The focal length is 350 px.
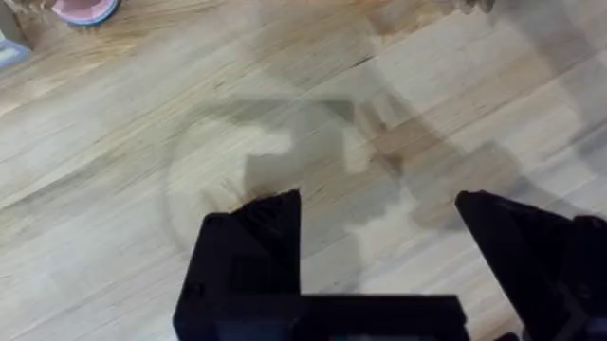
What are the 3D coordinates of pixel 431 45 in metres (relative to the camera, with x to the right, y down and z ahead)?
(0.162, -0.160, 0.430)

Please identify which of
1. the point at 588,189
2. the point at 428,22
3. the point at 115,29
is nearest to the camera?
the point at 115,29

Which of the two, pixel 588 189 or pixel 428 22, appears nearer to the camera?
pixel 428 22

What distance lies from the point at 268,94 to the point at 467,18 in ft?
0.874

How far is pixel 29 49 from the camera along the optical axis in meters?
0.387

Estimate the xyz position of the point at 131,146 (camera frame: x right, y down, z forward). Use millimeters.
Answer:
(-200, -33, 408)

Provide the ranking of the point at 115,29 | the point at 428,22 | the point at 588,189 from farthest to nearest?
the point at 588,189, the point at 428,22, the point at 115,29

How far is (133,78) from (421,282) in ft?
1.433

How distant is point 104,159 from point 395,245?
0.370 metres

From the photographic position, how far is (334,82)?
1.390 ft

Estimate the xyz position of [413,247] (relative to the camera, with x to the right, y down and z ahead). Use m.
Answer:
(0.146, 0.095, 0.445)

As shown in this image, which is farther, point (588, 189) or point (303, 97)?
point (588, 189)

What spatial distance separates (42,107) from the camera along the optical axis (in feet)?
1.302

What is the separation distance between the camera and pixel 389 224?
0.441 metres

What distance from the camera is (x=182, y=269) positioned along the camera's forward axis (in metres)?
0.422

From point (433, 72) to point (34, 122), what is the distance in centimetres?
47.9

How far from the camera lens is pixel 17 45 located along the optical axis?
1.214 feet

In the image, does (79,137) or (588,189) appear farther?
(588,189)

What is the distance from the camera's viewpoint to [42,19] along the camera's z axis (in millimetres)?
391

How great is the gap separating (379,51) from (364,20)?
42mm

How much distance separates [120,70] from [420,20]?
365mm

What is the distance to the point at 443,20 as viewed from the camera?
43.0cm

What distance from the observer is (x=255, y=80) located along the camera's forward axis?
0.415 m
